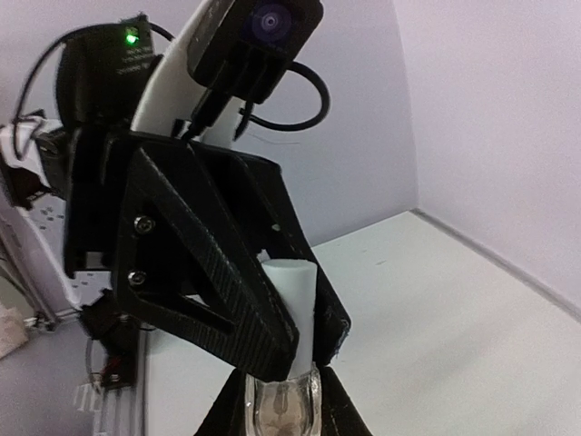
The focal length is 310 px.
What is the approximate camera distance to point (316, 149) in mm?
714

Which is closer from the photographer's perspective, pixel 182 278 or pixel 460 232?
pixel 182 278

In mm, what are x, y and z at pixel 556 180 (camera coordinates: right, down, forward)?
(462, -65, 390)

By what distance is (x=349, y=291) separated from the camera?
0.592m

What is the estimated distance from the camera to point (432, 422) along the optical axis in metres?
0.311

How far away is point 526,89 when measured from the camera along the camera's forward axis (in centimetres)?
39.1

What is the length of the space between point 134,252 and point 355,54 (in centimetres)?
71.4

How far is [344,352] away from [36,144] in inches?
19.06

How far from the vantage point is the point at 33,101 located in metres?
0.484

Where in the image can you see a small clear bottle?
[281,409]

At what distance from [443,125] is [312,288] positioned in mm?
710

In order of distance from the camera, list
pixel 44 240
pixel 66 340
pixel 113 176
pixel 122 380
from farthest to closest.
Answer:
pixel 66 340, pixel 122 380, pixel 44 240, pixel 113 176

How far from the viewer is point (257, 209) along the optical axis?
0.364ft

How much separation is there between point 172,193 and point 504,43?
600mm

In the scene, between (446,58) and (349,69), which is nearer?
(446,58)

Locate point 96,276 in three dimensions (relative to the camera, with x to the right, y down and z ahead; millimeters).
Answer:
(-309, 95, 448)

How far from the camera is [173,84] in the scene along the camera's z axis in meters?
0.115

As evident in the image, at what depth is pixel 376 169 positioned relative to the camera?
783 mm
